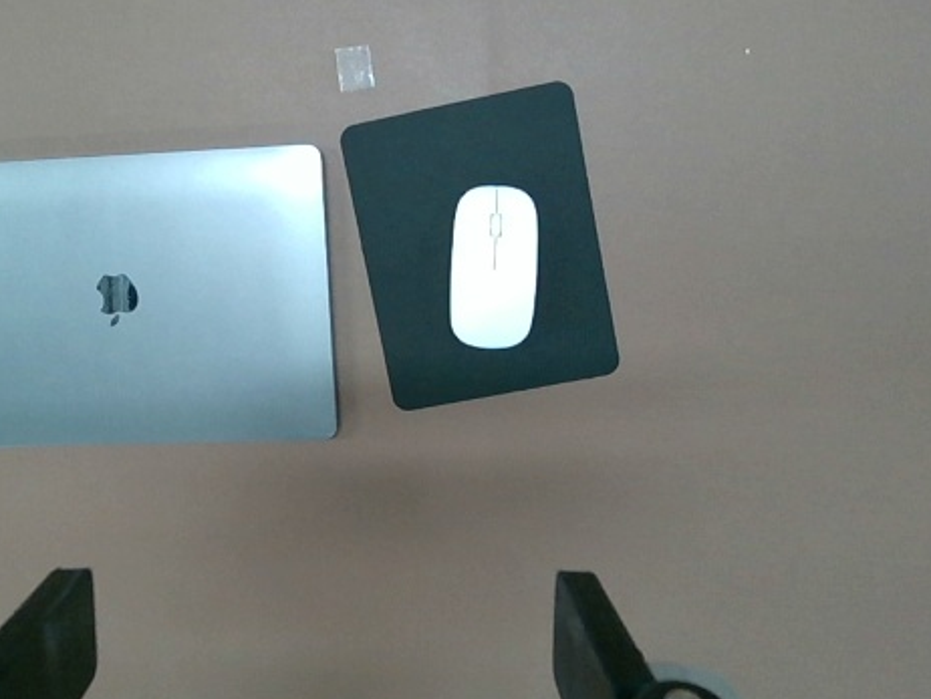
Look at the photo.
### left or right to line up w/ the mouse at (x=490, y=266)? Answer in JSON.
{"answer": "right"}

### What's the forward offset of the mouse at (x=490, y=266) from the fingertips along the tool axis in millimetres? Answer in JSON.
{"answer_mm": 390}

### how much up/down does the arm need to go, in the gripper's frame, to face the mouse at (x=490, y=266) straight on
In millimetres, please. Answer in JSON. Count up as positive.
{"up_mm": 48}

